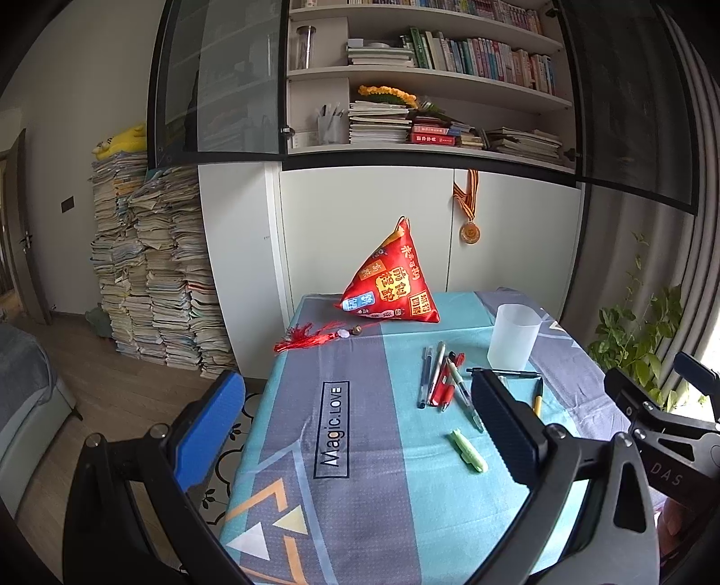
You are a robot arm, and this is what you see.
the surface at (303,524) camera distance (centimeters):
19.7
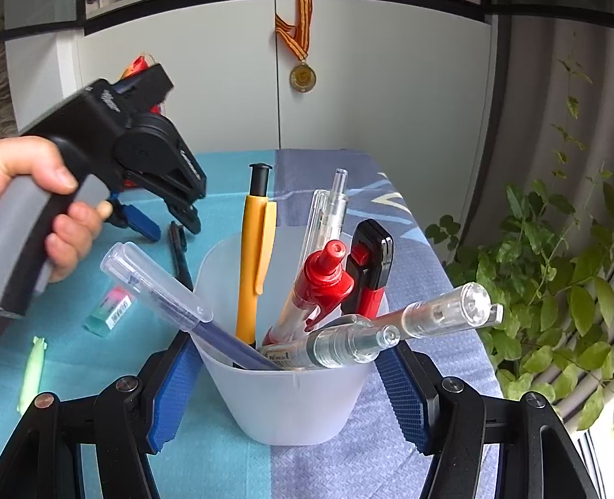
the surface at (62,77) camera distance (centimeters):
49.3
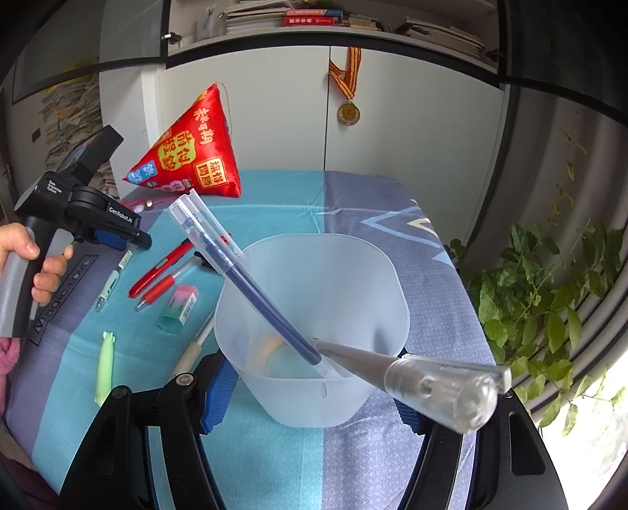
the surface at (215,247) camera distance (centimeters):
7.7
